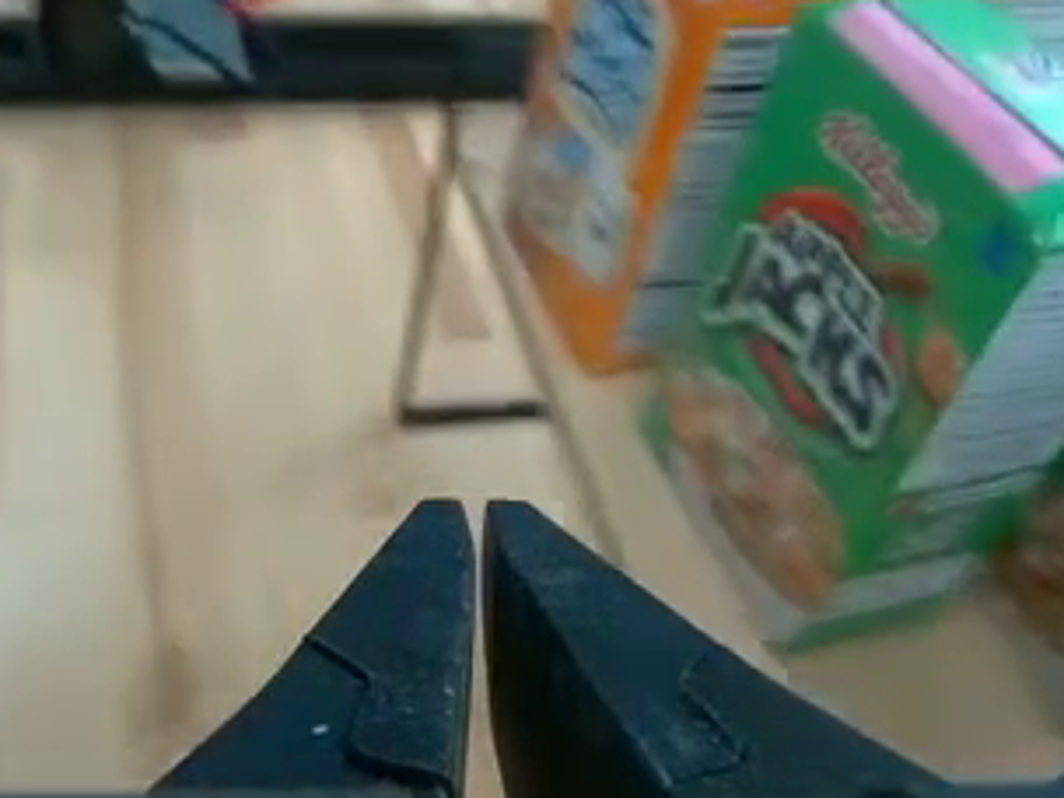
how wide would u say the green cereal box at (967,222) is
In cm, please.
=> Around 8.1 centimeters, I'd say.
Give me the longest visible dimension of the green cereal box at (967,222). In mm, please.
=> Looks like 124 millimeters.
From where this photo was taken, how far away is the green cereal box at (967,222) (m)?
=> Looks like 0.184 meters.
